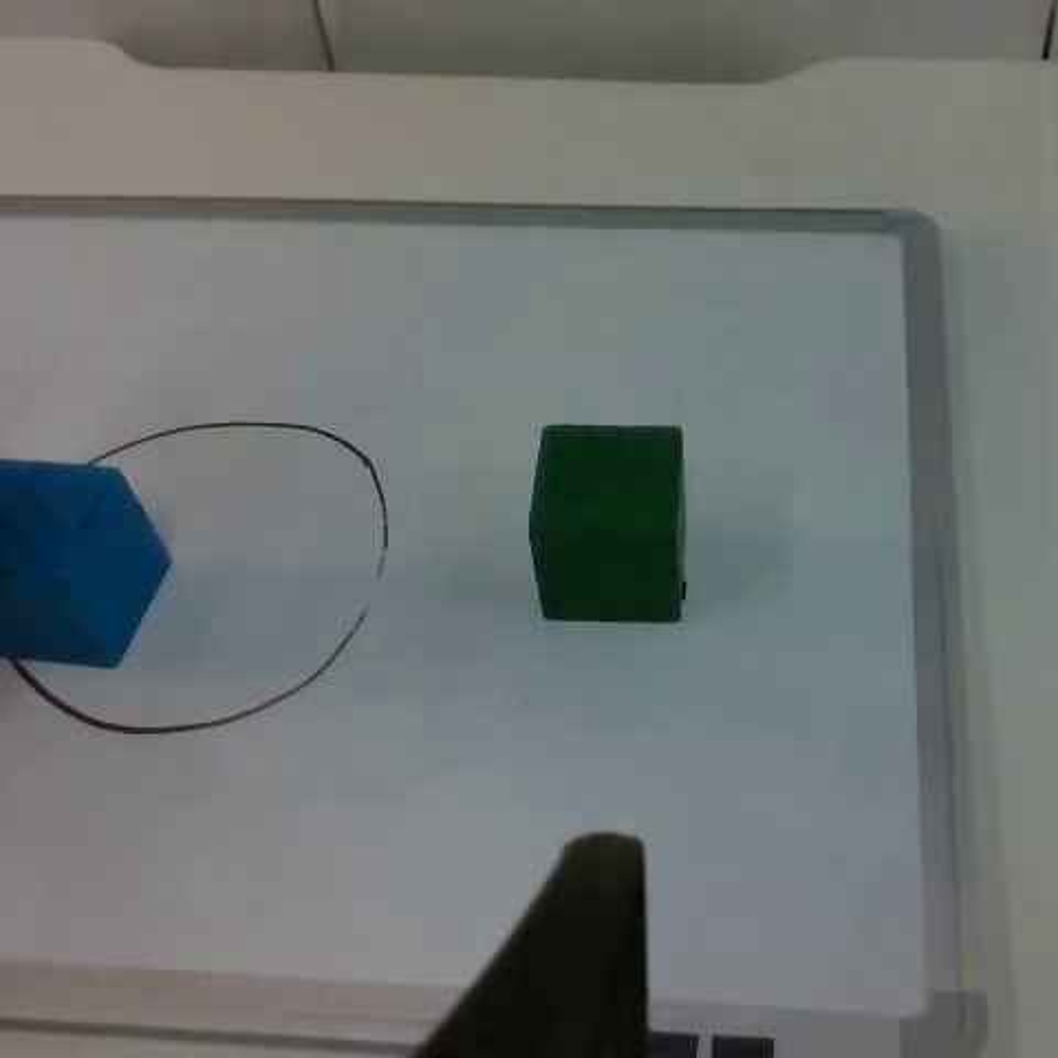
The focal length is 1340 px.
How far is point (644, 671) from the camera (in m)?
0.46
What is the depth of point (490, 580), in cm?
48.4
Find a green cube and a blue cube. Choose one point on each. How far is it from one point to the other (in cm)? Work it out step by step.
Green cube: at (609, 483), depth ≈ 43.9 cm
Blue cube: at (84, 560), depth ≈ 42.9 cm
Gap in the image plane ≈ 16.7 cm
Depth gap = 43.9 - 42.9 = 1.0 cm
Distance = sqrt(gap in the image plane^2 + depth gap^2) = sqrt(16.7^2 + 1.0^2) = 16.7 cm
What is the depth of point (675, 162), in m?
0.65
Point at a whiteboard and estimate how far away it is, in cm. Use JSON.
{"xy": [364, 832], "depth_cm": 42.1}
